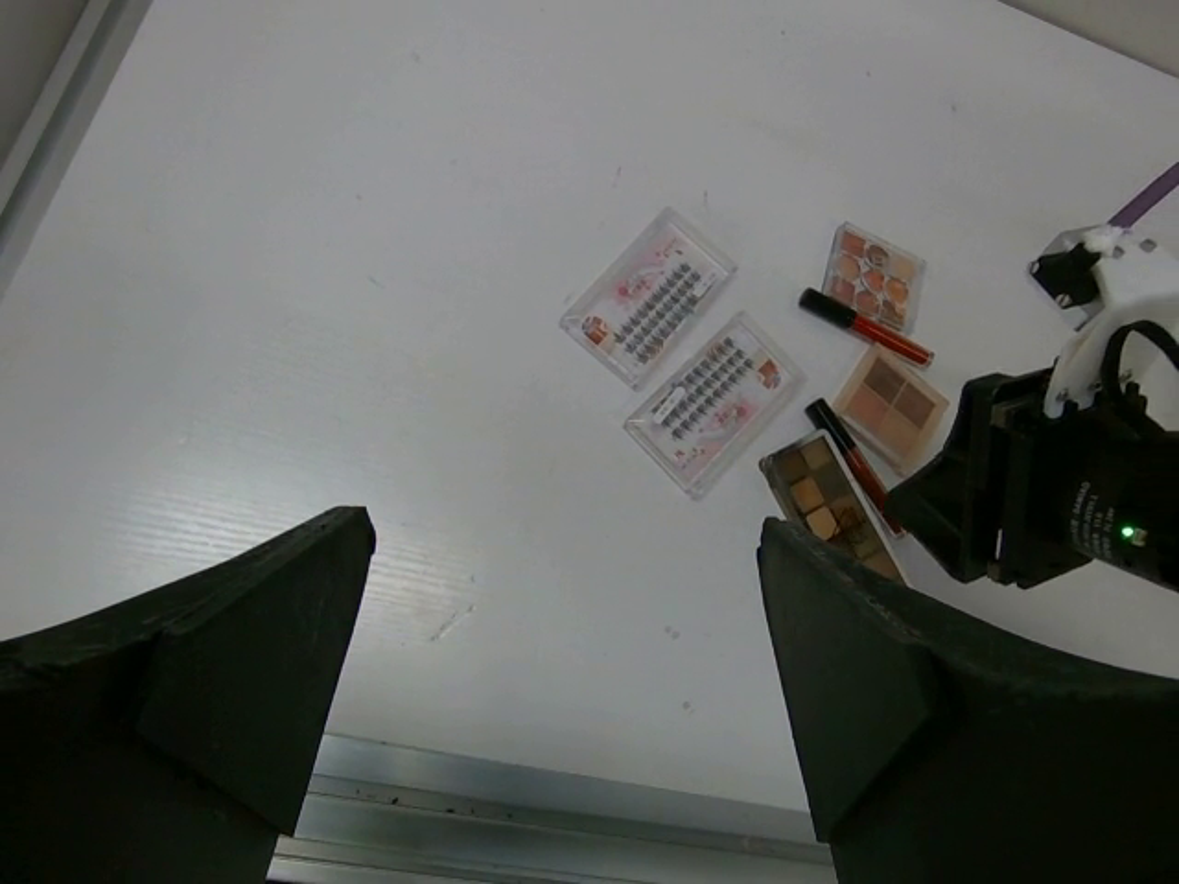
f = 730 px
Is the square brown palette @ (887, 404) too wide for fingers limited to a 3.9 centimeters opening?
yes
which way should the square brown palette @ (887, 404) move sideways to be horizontally centered in the image? one word please.
left
